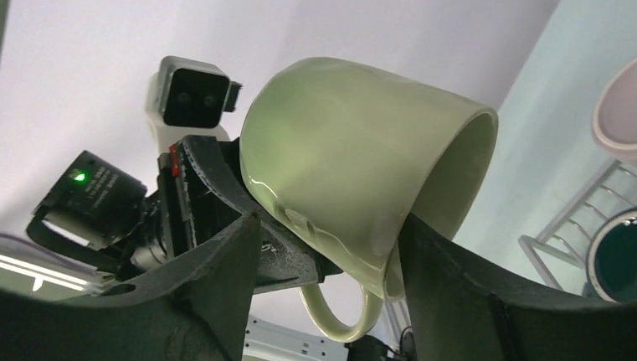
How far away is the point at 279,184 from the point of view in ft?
0.461

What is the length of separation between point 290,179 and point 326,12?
660mm

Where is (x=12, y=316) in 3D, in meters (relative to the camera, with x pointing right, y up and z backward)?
(-0.031, -0.014, -0.038)

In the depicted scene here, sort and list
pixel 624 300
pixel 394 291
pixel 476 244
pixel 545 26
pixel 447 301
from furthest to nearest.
pixel 545 26, pixel 476 244, pixel 624 300, pixel 394 291, pixel 447 301

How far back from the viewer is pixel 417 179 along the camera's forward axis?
109mm

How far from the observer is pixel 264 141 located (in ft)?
0.486

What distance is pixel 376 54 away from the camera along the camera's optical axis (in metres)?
0.735

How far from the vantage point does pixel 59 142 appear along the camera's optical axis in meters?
0.775

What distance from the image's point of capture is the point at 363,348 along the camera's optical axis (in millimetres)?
569

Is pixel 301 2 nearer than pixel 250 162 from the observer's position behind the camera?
No

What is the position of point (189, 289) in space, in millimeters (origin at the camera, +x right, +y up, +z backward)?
(-26, -22, -75)

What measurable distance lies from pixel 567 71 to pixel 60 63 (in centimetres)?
91.9

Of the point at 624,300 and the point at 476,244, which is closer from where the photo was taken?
the point at 624,300

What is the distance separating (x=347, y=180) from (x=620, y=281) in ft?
0.761

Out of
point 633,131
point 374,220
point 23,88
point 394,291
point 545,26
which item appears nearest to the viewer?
point 374,220

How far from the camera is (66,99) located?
2.445 feet

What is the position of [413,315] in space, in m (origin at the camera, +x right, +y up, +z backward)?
(0.031, -0.044, -0.116)

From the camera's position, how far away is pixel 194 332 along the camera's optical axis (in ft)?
0.249

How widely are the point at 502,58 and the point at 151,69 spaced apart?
2.375 feet

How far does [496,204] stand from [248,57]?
54.5cm

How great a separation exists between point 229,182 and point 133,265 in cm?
14.7

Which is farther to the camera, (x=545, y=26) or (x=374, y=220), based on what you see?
(x=545, y=26)

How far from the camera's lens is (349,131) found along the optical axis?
12.6 cm
